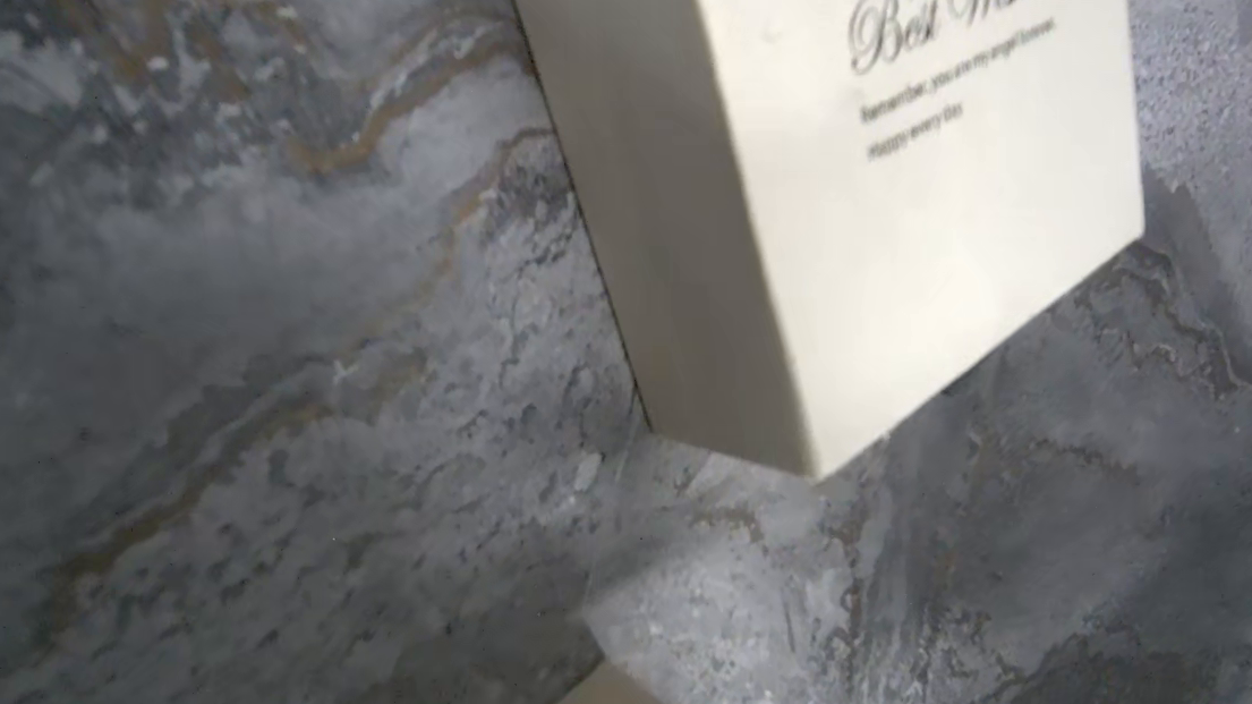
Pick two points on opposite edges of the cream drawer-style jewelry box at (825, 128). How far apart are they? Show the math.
Physical size ≈ 8.6 cm
Edge pixels: (565, 151), (1133, 103)
Size in the image = √((1133 − 565)² + (151 − 103)²) = 570 px
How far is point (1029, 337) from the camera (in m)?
0.172
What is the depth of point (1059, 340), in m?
0.178
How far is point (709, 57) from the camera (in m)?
0.079
